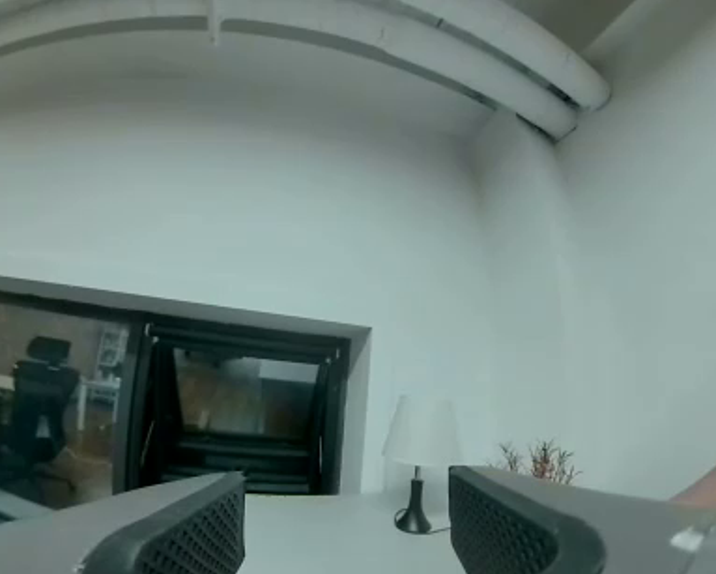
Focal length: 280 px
From the look of it, the lamp at (414, 449) is 60 centimetres from the camera.
Pixel (217, 387) appears at a camera distance of 131 centimetres.
From the look of it, pixel (333, 186) is 118 centimetres from the camera.
The range from the camera to pixel (567, 417) is 75 centimetres.
The distance from the camera to pixel (270, 374) is 134 centimetres.
The distance between the lens and pixel (283, 101) is 126 centimetres.
